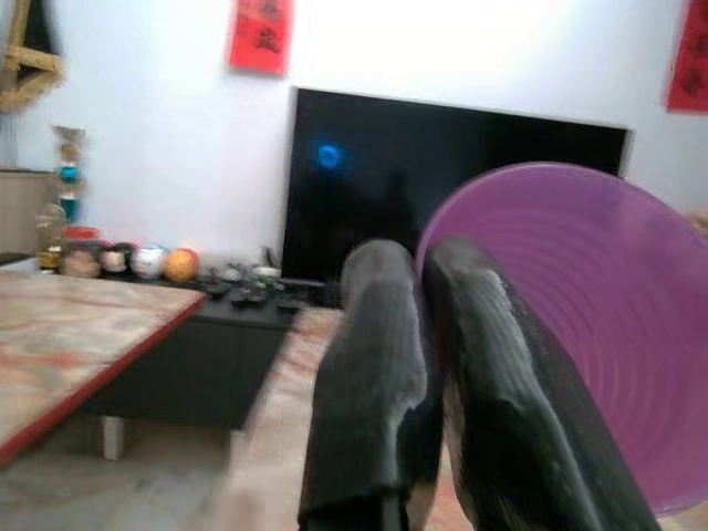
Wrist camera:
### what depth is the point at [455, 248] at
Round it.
0.09 meters.

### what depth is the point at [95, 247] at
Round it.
1.16 meters.

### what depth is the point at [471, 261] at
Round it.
0.08 meters.

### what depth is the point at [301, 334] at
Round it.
0.84 meters.

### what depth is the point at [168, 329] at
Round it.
0.79 meters.

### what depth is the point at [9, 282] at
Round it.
0.85 meters.

